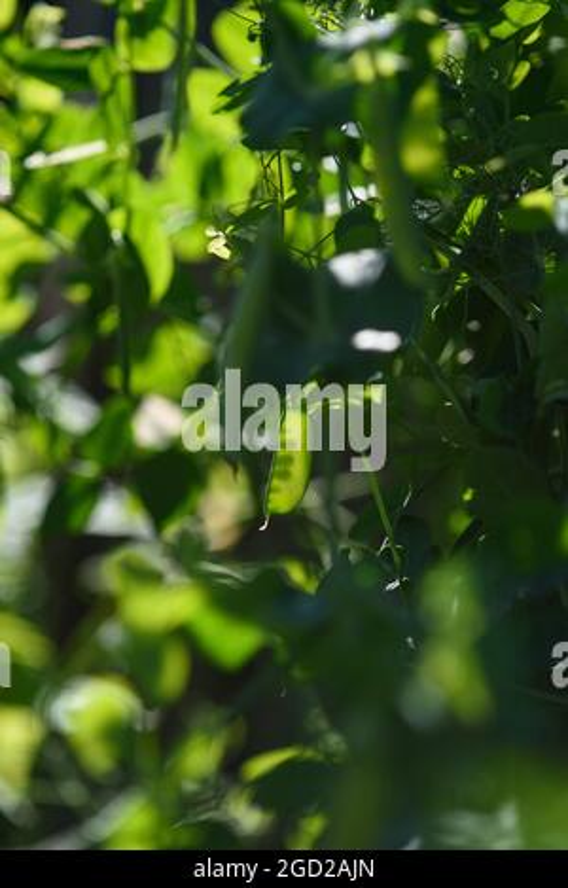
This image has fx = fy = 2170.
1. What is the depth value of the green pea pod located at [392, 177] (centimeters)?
Approx. 78.2cm.
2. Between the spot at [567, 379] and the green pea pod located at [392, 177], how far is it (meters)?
Approx. 0.188m.
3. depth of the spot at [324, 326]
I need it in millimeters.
Approx. 760mm.
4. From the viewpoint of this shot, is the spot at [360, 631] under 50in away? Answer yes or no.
Yes.
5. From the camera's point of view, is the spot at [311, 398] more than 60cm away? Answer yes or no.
Yes.
